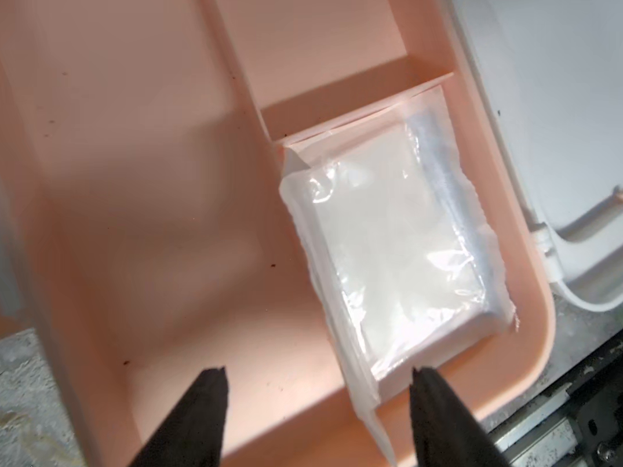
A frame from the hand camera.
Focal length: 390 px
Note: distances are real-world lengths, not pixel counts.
* **Euclidean the point at (163, 178)–the point at (0, 321):** 2.5in.
* **Euclidean the peach tray at (110, 147)–the point at (164, 30):** 1.7in.
* **Euclidean the point at (226, 55)–the point at (237, 171):** 1.6in.
* **Euclidean the point at (471, 349)–the point at (105, 42):** 6.8in.
* **the peach tray at (110, 147) distance to camera:** 5.3in.
* **the point at (0, 321) depth value:** 5.0in.
